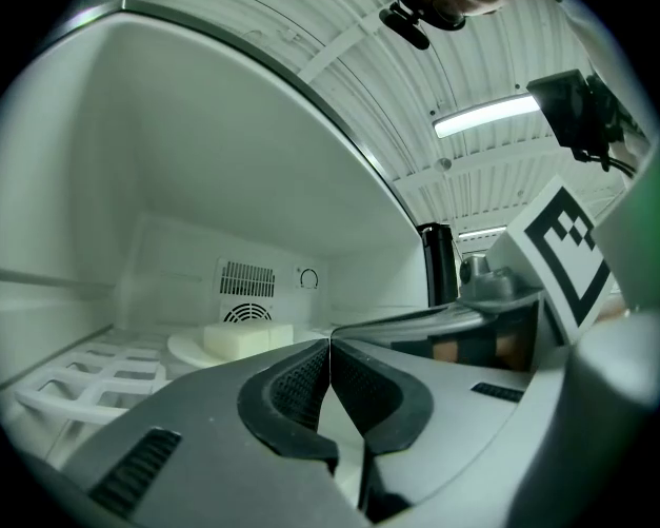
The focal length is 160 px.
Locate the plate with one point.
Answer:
[185, 348]

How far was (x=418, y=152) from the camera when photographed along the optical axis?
2318 mm

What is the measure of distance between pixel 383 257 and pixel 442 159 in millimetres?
2912

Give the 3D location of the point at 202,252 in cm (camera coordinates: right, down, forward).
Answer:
(-17.7, -1.6, 18.6)

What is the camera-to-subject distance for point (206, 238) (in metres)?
0.19

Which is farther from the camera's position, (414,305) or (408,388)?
(414,305)

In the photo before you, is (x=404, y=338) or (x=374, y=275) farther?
(x=374, y=275)

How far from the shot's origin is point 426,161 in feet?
8.13

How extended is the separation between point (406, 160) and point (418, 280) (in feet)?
10.99

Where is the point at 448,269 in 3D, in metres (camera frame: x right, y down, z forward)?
(0.218, 0.010, 0.251)

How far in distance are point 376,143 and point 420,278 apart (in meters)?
3.01

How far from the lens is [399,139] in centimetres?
214.5

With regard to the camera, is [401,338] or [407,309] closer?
[401,338]

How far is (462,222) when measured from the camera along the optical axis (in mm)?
4114

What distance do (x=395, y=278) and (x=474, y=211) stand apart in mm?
5583

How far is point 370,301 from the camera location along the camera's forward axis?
29.1cm

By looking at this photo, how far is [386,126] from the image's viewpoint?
1.95 m

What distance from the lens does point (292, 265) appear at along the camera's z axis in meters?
0.30
